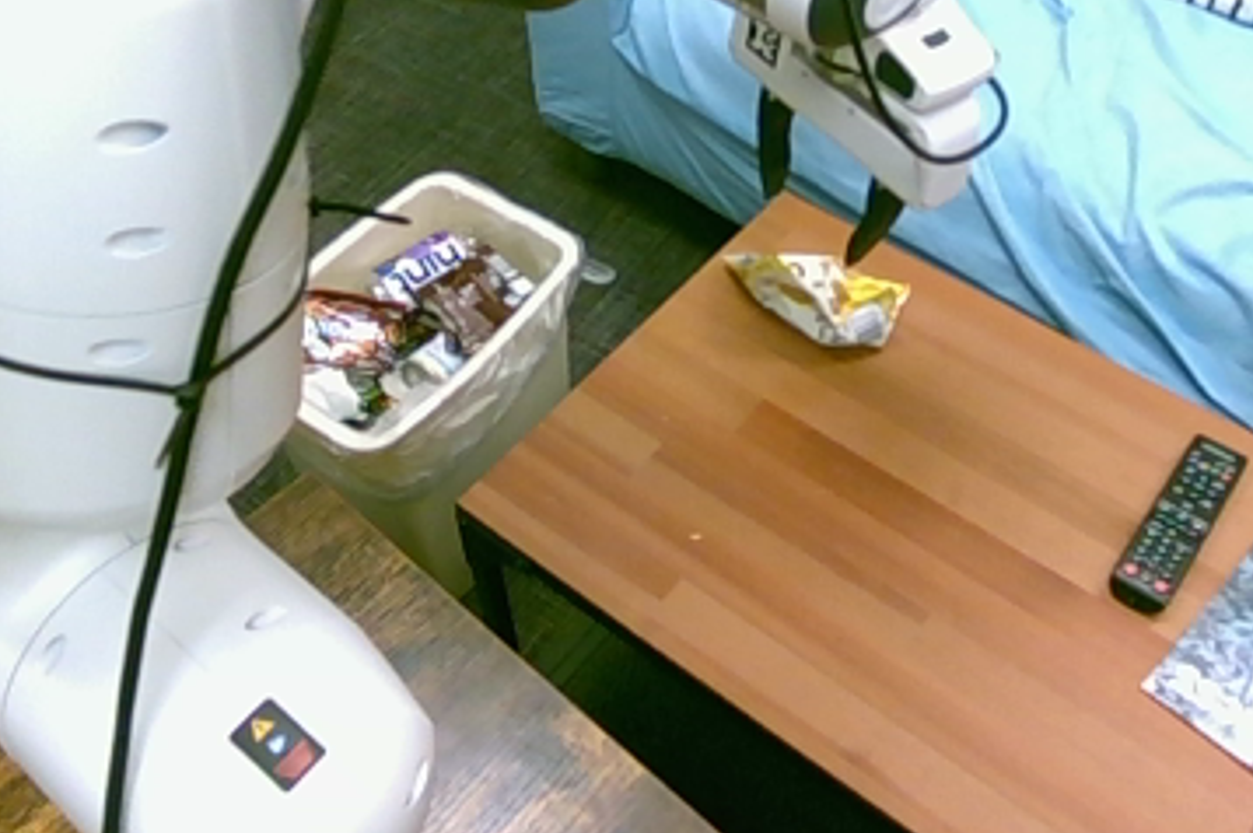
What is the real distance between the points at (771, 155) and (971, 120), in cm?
18.8
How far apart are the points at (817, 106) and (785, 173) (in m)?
0.097
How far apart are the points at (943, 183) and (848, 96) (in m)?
0.086
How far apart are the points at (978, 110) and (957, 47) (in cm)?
4.3
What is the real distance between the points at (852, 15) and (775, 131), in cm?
25.7
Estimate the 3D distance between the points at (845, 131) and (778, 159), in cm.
9.5
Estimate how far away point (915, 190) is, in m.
0.876
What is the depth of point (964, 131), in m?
0.854
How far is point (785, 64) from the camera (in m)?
0.938
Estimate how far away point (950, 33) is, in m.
0.845
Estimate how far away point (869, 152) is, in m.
0.900
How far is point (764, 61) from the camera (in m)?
0.956
